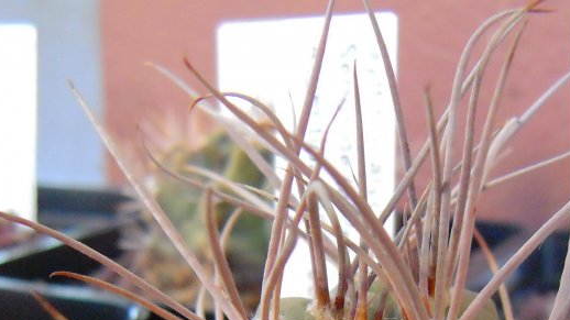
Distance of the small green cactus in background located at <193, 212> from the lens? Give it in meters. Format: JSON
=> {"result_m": 0.296}
